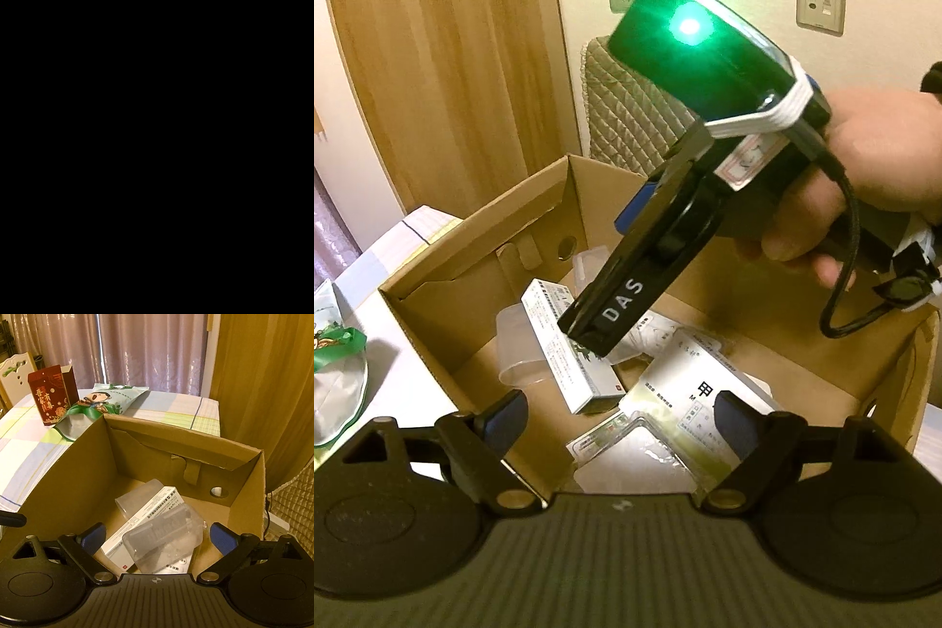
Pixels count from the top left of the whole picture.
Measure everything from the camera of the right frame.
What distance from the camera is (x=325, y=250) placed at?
0.942 meters

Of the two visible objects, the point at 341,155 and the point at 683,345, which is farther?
the point at 341,155

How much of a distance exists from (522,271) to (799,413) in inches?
10.55

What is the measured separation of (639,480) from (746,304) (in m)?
0.165

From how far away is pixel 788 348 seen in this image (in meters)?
0.278

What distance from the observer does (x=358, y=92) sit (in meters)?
0.338

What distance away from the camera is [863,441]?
76 mm

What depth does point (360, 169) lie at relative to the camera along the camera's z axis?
20.11 inches

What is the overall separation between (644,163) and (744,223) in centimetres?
62.1

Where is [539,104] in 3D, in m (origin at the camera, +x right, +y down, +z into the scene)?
(-0.191, -0.455, 0.672)

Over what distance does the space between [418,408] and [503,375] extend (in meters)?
0.103

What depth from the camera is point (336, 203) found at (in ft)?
2.843

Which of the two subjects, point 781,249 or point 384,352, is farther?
point 384,352

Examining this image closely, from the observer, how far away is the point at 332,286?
408 millimetres

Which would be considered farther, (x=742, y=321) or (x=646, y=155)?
(x=646, y=155)

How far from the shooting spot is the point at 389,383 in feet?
0.997

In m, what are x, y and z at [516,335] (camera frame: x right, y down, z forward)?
(-0.094, 0.018, 0.294)

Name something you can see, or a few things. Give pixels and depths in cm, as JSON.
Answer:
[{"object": "white box", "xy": [694, 391], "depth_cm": 21.0}, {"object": "open cardboard box", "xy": [471, 290], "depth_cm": 28.2}]
